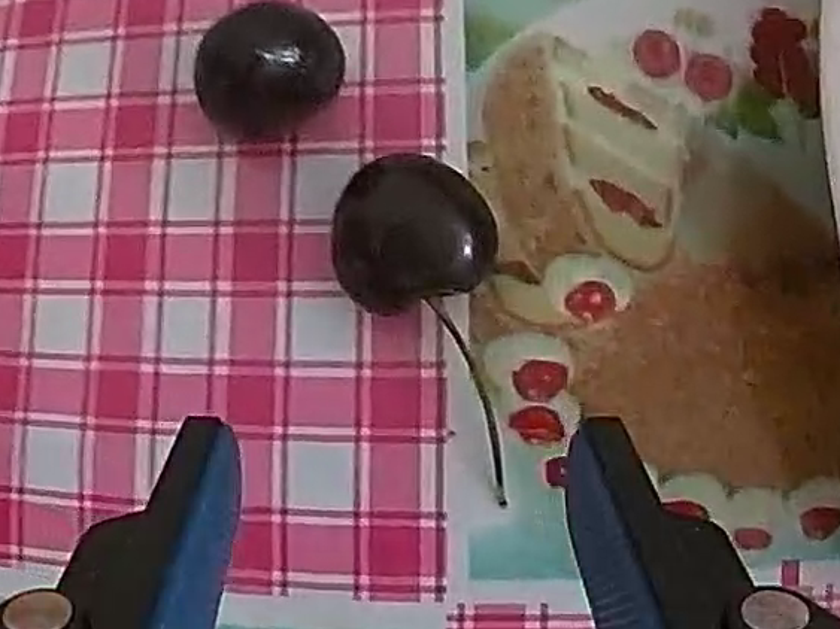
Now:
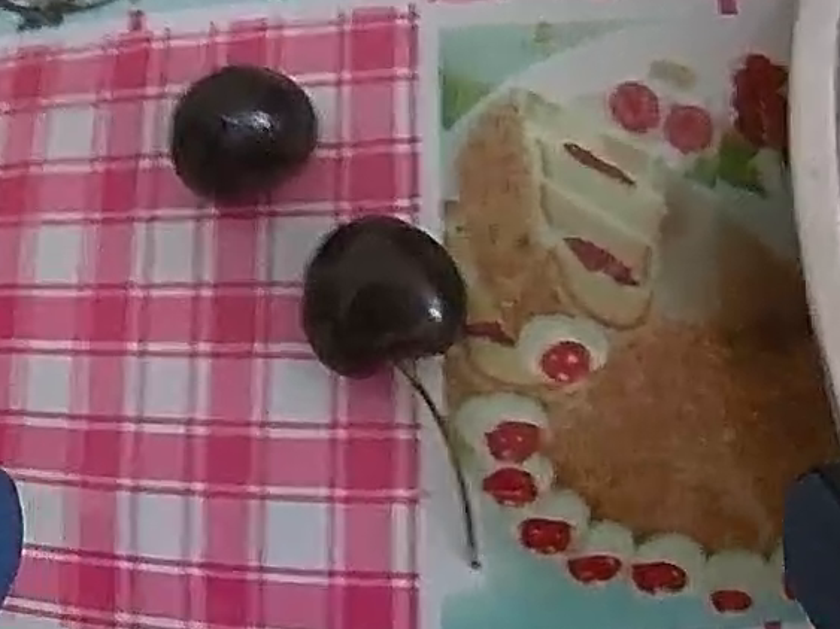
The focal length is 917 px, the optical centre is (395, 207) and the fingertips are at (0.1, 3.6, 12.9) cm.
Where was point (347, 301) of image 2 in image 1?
[379, 238]
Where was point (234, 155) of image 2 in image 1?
[263, 91]
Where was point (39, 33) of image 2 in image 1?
out of view
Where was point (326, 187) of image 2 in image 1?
[349, 125]
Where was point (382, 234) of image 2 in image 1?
[411, 172]
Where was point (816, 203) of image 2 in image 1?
out of view
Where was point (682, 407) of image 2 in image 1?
[704, 347]
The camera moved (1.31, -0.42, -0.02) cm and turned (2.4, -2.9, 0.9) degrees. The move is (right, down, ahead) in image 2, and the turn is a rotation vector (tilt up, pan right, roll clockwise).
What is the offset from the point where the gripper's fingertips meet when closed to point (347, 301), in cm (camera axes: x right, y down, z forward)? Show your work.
In image 1: (379, 238)
Lens distortion: small
Corrected for the turn = (379, 238) rotated by (-2.4, 2.9, -0.9) degrees = (426, 276)
Shift in x = 426 - 347 = 79 px
Pixels from centre = 426 - 395 = 31 px
Depth = (focal length × move right - pixels from centre × move ahead) / shift = (917 × 1.31 - 31 × (-0.02)) / 79 = (1201.27 - (-0.62)) / 79 = 1201.89 / 79 = 15.2 cm
Right of the camera = (x - centre x) × depth / focal length = (347 - 395) × 15.2 / 917 = -0.8 cm
Down from the camera = (y - centre y) × depth / focal length = (301 - 207) × 15.2 / 917 = 1.6 cm
Offset = (right, down, depth) - fingertips = (-0.8, 1.6, 15.2) - (0.1, 3.6, 12.9) = (-0.9, -2.0, 2.3) cm
Would the fingertips close on that exact spot? no
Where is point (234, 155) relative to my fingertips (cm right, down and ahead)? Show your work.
In image 1: (263, 91)
Lens distortion: small
Corrected for the turn = (263, 91) rotated by (-2.4, 2.9, -0.9) degrees = (309, 132)
Shift in x = 309 - 234 = 75 px
Pixels from centre = 309 - 395 = -86 px
Depth = (focal length × move right - pixels from centre × move ahead) / shift = (917 × 1.31 - (-86) × (-0.02)) / 75 = (1201.27 - 1.72) / 75 = 1199.55 / 75 = 16.0 cm
Right of the camera = (x - centre x) × depth / focal length = (234 - 395) × 16.0 / 917 = -2.8 cm
Down from the camera = (y - centre y) × depth / focal length = (155 - 207) × 16.0 / 917 = -0.9 cm
Offset = (right, down, depth) - fingertips = (-2.8, -0.9, 16.0) - (0.1, 3.6, 12.9) = (-2.9, -4.5, 3.1) cm
Would the fingertips close on that exact spot? no
